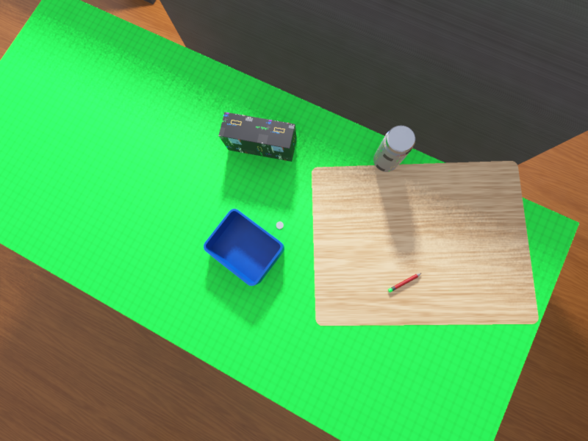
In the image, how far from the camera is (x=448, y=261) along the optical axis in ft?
2.36

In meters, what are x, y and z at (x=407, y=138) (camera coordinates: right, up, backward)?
(0.236, 0.170, -0.633)

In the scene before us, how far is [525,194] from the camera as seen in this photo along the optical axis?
5.054ft

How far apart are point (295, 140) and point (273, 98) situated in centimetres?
14.0

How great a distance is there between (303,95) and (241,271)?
101.1 cm

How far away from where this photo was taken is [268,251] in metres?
0.74

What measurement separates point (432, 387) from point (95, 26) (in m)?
1.29

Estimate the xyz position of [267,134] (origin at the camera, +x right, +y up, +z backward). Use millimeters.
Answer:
(-61, 198, -699)

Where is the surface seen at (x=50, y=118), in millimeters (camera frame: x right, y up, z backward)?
(-664, 277, -832)

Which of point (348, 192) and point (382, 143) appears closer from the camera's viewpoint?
point (382, 143)

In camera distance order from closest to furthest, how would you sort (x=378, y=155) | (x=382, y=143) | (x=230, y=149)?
(x=382, y=143) < (x=378, y=155) < (x=230, y=149)

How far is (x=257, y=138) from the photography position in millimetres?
699

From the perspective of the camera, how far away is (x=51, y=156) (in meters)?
0.81

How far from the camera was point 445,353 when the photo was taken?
69.1cm

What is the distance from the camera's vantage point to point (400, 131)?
63.6 centimetres

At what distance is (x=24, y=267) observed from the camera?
1.61 metres

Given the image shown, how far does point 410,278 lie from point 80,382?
1.69 m

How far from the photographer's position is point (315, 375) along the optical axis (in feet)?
2.29

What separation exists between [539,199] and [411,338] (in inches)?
52.37

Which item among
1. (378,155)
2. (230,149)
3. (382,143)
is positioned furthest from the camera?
(230,149)

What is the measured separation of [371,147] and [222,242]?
445mm

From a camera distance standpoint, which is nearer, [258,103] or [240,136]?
[240,136]

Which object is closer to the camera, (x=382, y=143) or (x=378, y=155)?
(x=382, y=143)
